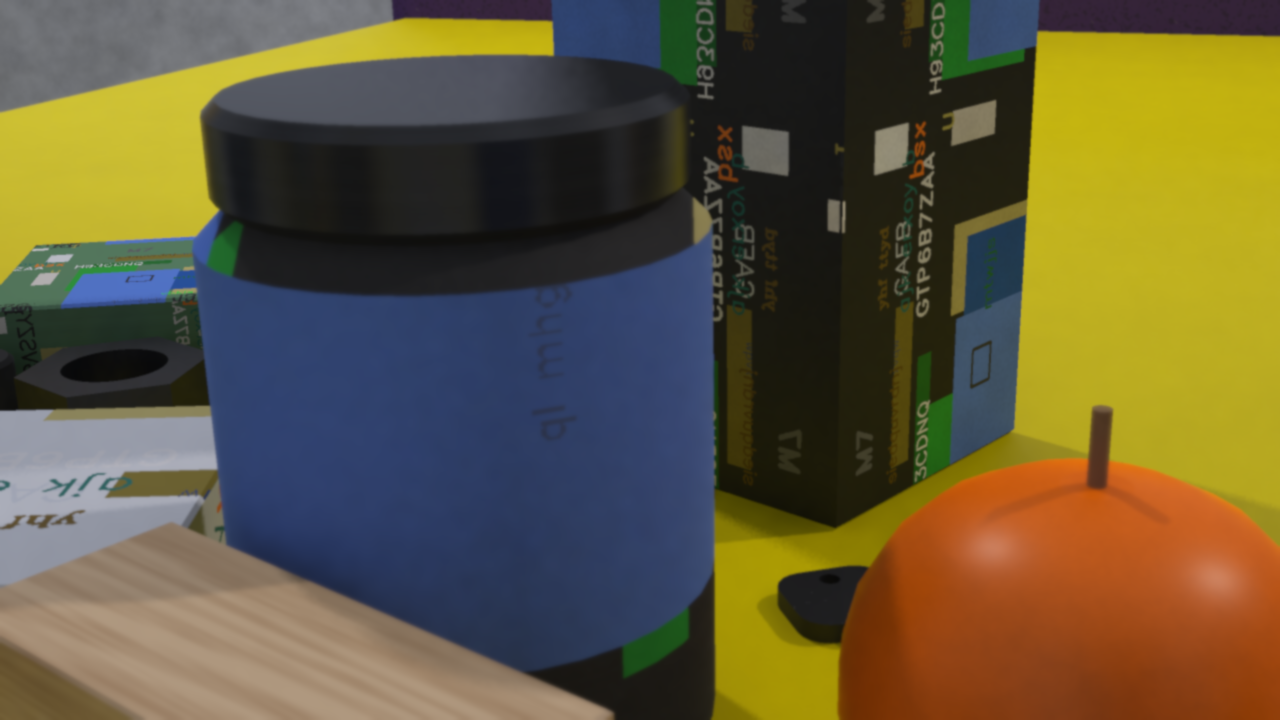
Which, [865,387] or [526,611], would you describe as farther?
[865,387]

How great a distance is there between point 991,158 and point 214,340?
18.7 centimetres

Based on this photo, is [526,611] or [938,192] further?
[938,192]

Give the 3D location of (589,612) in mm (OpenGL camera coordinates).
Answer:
(-7, -34, -210)

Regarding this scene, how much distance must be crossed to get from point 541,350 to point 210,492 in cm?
10.4

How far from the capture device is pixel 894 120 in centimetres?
30.5

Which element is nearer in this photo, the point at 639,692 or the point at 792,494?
the point at 639,692

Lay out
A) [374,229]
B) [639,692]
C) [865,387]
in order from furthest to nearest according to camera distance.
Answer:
[865,387] → [639,692] → [374,229]

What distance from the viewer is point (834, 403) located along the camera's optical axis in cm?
31.2

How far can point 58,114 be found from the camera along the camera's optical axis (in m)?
0.839

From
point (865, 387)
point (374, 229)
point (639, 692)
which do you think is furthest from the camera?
point (865, 387)

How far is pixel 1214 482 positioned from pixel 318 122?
22.7 cm

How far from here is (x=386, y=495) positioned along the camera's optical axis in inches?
7.85

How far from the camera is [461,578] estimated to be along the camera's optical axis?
7.98 inches

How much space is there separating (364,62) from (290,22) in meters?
2.436

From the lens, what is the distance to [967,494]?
20.0 centimetres

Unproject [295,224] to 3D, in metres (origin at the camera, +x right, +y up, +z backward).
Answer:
(-0.043, 0.017, -0.195)

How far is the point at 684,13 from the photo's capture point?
31.3 cm

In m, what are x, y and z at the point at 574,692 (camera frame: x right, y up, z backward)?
(-0.009, -0.045, -0.212)

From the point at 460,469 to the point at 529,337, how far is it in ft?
0.063

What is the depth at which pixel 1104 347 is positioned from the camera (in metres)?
0.428

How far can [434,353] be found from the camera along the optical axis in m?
0.193

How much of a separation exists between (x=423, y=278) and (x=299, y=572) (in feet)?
0.151
